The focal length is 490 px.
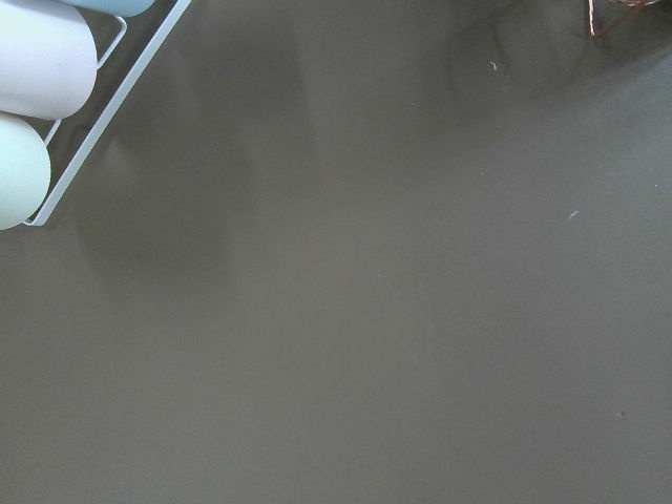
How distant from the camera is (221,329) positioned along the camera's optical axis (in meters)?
0.39

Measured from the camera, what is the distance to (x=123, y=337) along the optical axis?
1.286ft

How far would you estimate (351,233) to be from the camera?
0.40 meters

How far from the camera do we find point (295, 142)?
15.55 inches

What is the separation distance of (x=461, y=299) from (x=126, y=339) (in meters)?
0.27

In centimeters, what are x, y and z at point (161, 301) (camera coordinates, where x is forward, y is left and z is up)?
(39.3, 14.1, -3.8)

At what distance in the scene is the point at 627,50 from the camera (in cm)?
40.0

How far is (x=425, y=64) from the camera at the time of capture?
1.304 feet

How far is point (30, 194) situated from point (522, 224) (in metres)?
0.35

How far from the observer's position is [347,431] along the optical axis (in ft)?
1.29

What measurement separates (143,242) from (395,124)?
0.22 m

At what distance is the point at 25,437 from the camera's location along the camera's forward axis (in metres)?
0.39

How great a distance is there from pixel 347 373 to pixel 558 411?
0.573 feet

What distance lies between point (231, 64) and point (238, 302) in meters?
0.19

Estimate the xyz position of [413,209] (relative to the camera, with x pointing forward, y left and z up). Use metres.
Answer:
(0.396, -0.062, 0.037)

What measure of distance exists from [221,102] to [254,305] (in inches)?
6.53

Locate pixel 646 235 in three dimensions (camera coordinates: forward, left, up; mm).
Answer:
(399, -254, 16)

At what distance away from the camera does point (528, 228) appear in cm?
39.7
